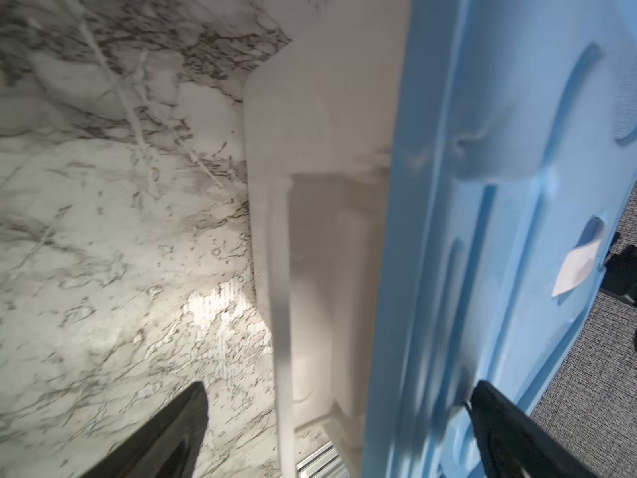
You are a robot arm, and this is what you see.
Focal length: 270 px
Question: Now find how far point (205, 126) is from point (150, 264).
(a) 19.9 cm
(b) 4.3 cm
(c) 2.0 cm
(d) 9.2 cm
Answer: (d)

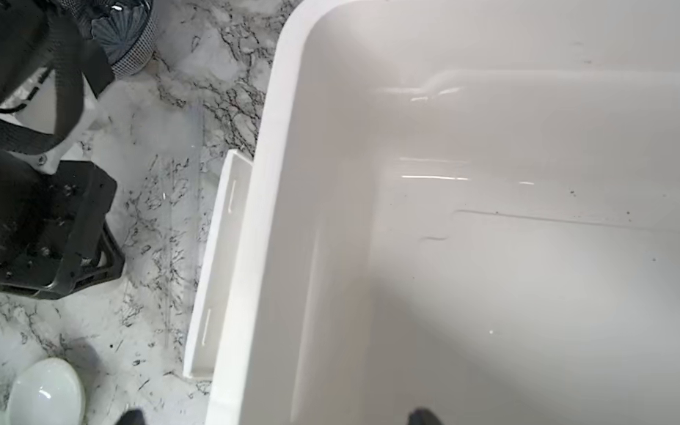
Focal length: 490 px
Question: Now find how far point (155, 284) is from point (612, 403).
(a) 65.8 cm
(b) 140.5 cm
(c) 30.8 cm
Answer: (c)

